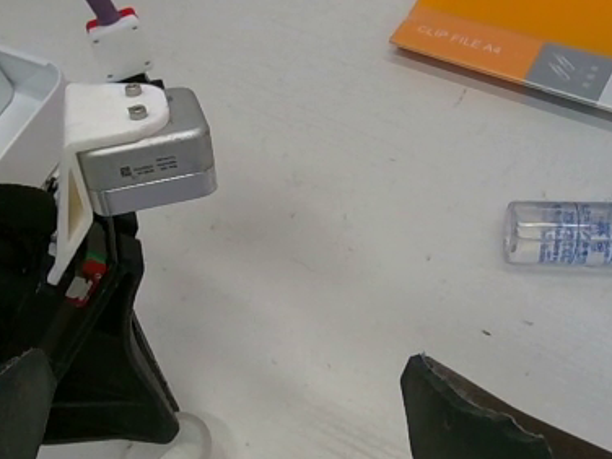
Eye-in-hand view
<question>Does the right half of the photo contain more or less of the bottle near (547, 233) than the left half?</question>
<answer>More.</answer>
<question>A card covers exactly one half of the image, right or left. Which half must it be if the bottle near (547, 233) is showing?</question>
<answer>Left.</answer>
